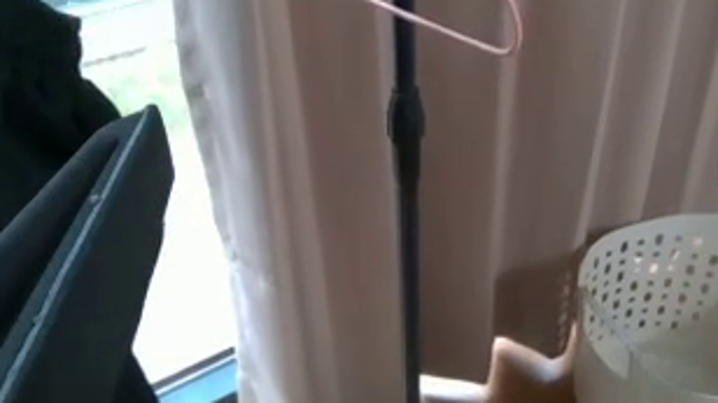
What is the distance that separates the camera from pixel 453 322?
1.255 meters

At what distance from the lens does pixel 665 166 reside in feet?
4.155

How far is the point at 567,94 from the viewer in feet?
3.409

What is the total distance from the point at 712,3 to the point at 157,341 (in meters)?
1.063

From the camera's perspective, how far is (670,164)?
1.266 m

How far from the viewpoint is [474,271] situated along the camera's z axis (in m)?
1.174

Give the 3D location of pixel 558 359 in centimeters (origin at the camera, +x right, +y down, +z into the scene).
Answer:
(38.9, 30.9, 148.4)

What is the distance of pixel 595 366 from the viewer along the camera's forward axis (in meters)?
1.236

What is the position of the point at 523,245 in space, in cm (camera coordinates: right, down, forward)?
(27.1, 7.2, 124.8)

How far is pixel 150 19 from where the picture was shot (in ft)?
3.300

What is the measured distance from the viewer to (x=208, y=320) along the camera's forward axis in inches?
54.01

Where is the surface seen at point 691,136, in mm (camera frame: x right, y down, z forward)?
(553, -109, 1235)

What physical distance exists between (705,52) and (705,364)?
1.895ft

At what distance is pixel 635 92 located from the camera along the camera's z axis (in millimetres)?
1087

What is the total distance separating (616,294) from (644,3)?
1.727 ft
